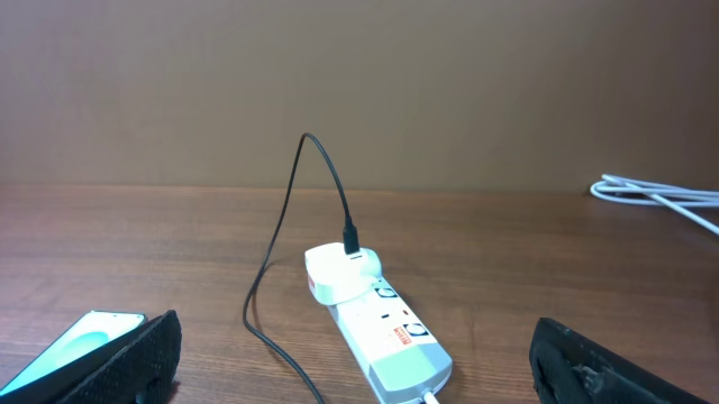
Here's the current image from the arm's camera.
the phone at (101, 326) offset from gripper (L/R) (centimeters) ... 24.6 left
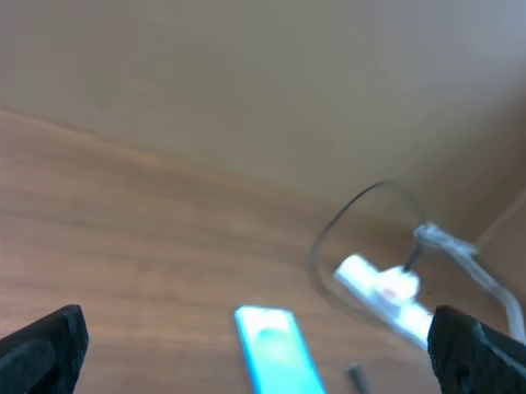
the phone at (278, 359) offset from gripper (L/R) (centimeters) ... 1.7 right
